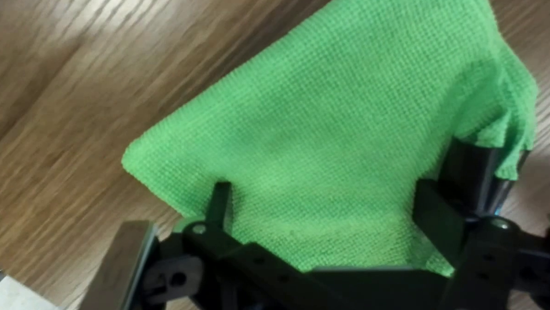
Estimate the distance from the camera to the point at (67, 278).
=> That's 17.8 cm.
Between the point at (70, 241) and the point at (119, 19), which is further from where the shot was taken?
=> It would be the point at (70, 241).
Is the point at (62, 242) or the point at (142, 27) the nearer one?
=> The point at (142, 27) is closer to the camera.
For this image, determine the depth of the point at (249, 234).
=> Close to 16.0 cm.
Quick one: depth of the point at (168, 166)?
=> The depth is 14.3 cm.
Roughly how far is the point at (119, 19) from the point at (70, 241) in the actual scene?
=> About 11.3 cm.
